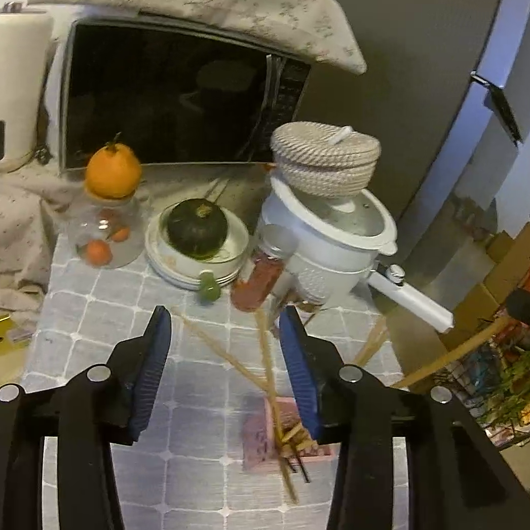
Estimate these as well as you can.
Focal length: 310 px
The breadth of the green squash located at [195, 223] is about 100 millimetres.
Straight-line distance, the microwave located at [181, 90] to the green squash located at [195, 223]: 220 millimetres.
